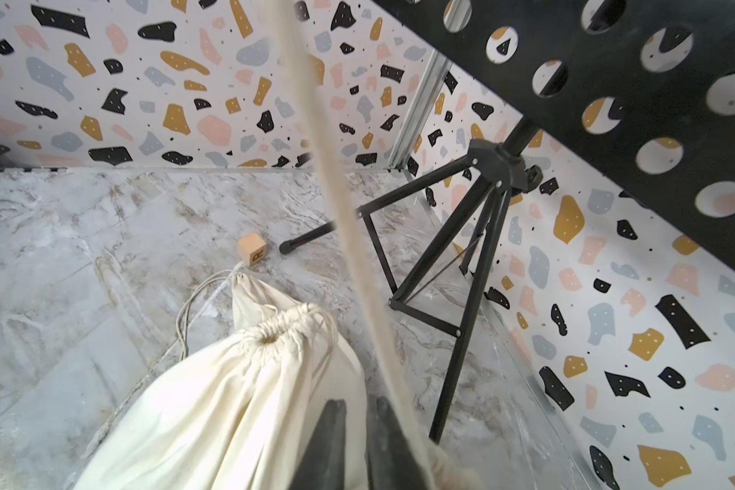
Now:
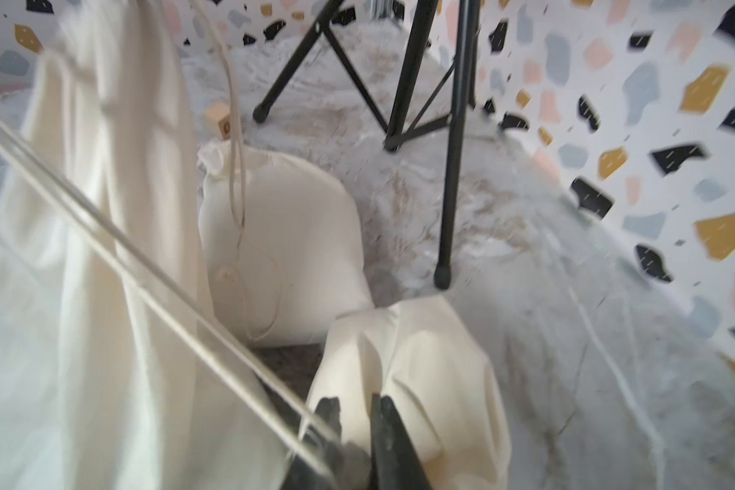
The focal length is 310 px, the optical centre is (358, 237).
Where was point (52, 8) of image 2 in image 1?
[124, 111]
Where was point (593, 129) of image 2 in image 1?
[562, 333]
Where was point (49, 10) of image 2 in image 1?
[121, 111]
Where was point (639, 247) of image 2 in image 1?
[593, 448]
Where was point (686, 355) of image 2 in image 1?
out of view
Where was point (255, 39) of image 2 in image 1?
[288, 160]
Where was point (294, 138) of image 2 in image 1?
[312, 276]
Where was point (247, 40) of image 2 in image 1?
[281, 160]
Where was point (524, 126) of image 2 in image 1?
[506, 305]
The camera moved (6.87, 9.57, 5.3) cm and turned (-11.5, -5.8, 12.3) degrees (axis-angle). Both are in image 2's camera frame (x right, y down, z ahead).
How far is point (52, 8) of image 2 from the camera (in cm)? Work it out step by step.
Match in image 1: (124, 111)
Lens distortion: small, but non-square pixels can throw off triangulation
Estimated depth ≈ 44.3 cm
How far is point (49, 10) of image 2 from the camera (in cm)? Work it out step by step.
Match in image 1: (121, 111)
Lens distortion: small, but non-square pixels can throw off triangulation
Estimated depth ≈ 44.3 cm
